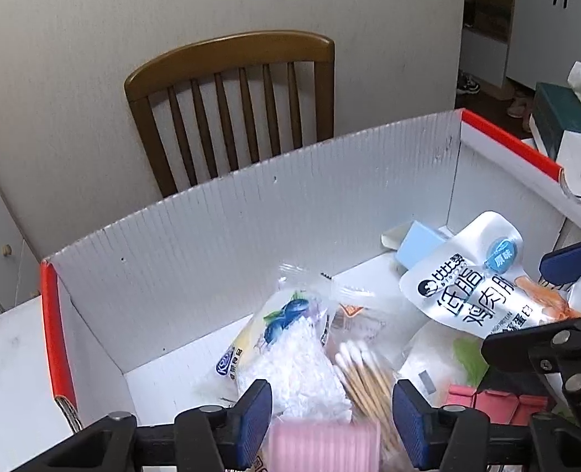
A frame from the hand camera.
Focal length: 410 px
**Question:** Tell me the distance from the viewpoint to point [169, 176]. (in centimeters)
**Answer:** 95.4 cm

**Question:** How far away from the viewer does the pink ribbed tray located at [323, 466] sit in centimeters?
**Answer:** 12.8 cm

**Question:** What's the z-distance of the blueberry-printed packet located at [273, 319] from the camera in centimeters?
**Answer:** 21.7 cm

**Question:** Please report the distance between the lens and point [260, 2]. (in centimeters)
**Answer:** 82.2 cm

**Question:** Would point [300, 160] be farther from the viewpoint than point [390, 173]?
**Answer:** No

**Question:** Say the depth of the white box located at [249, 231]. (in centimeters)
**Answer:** 24.0 cm

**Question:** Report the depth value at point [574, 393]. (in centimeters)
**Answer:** 8.8 cm

